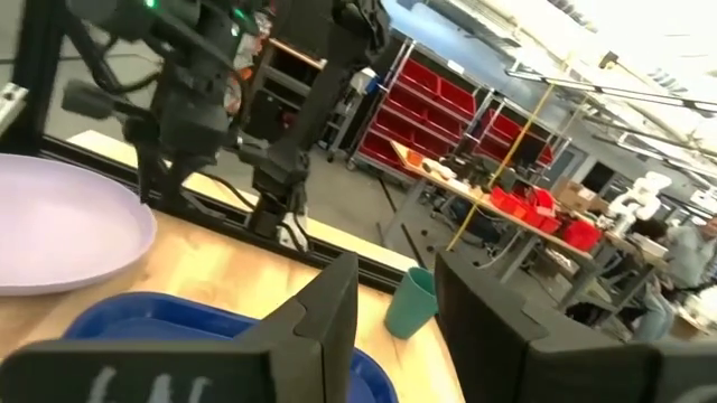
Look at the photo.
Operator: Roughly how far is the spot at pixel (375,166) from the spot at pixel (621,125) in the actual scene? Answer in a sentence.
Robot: The straight-line distance between the spot at pixel (375,166) and the spot at pixel (621,125) is 10.0 feet.
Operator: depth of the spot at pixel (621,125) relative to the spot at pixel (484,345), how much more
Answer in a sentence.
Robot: The depth gap between the spot at pixel (484,345) and the farther spot at pixel (621,125) is 13.9 feet.
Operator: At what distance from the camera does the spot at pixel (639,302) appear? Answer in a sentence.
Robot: The camera sees the spot at pixel (639,302) at a depth of 9.8 feet.
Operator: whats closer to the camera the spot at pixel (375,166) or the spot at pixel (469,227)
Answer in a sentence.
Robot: Checking the spot at pixel (375,166) against the spot at pixel (469,227), the one with less depth is the spot at pixel (469,227).
